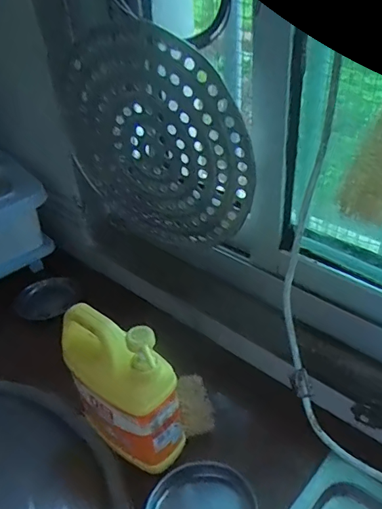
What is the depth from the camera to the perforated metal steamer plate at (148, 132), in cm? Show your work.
Opposite edges: (160, 26), (160, 238)
True span across the line of sight ≈ 27.3 cm
Span in pixels = 238 − 26 = 212 px
Focal length ≈ 480 px
Depth = focal length × true span / span in pixels = 480 × 27.3 / 212 = 61.8 cm
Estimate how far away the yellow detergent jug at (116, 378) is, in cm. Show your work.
Opposite edges: (84, 302), (152, 474)
True span across the line of sight ≈ 22.2 cm
Span in pixels = √((152 − 84)² + (474 − 302)²) = 185 px
Depth = focal length × true span / span in pixels = 480 × 22.2 / 185 = 57.6 cm
